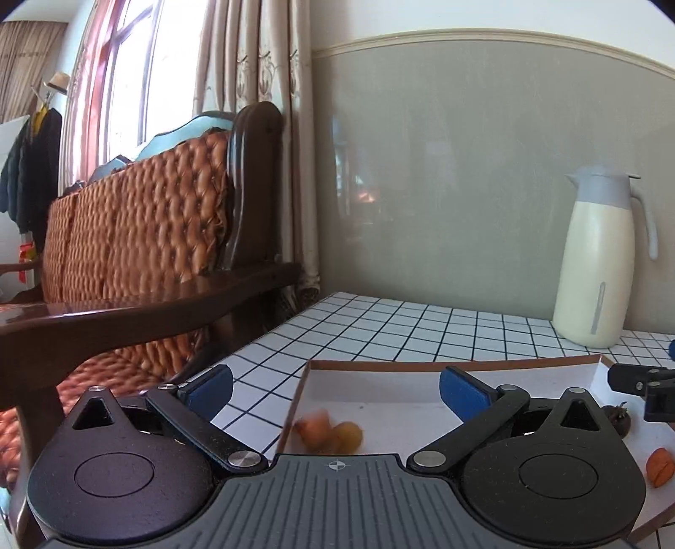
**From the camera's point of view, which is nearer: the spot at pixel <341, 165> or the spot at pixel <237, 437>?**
spot at pixel <237, 437>

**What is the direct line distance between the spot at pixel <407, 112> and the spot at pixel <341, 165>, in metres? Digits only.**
0.180

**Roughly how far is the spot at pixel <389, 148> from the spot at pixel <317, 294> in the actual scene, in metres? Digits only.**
0.347

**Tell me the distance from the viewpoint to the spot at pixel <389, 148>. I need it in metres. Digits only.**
0.579

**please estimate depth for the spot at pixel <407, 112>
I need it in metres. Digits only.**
0.542

